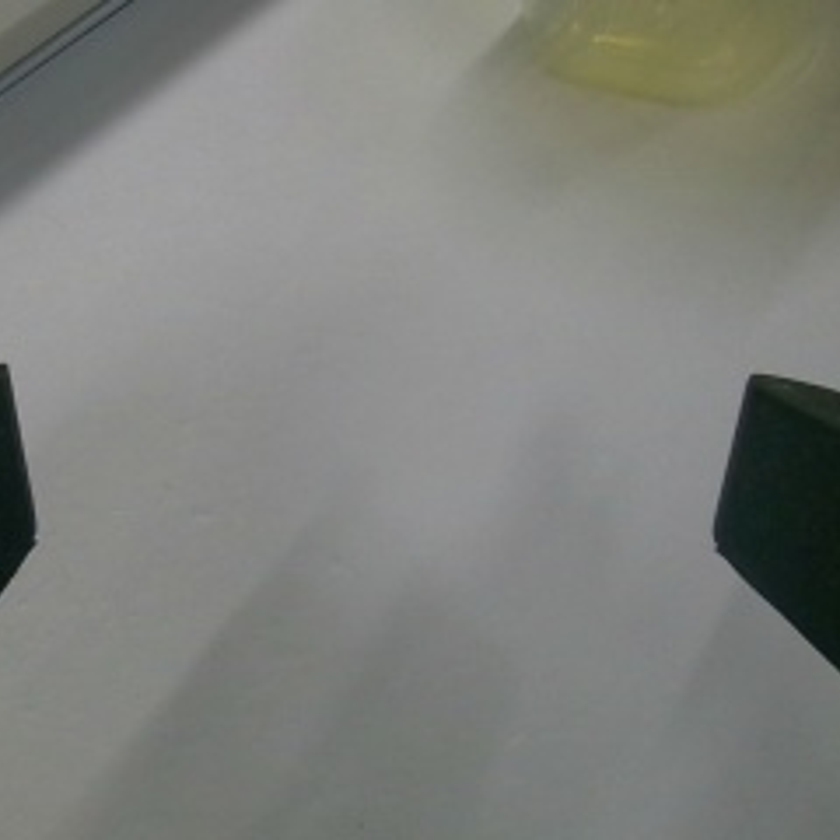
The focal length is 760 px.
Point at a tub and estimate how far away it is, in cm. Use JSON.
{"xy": [673, 43], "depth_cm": 20.8}
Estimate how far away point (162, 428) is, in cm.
16.1
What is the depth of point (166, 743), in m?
0.128
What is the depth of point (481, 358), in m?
0.162
